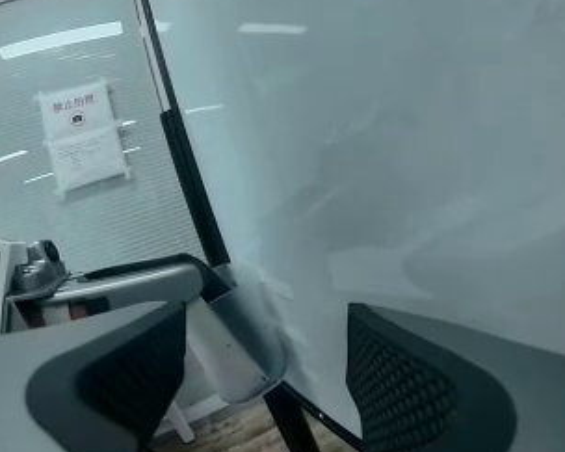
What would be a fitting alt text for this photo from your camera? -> A gripper's two dark textured fingers in front of a pale glossy panel, with a notice taped up at the left.
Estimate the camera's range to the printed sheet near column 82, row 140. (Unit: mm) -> 1008 millimeters
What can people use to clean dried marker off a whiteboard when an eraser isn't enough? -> Rubbing alcohol
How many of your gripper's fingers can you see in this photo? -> Two of your gripper's fingers are visible.
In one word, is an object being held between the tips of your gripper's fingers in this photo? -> No
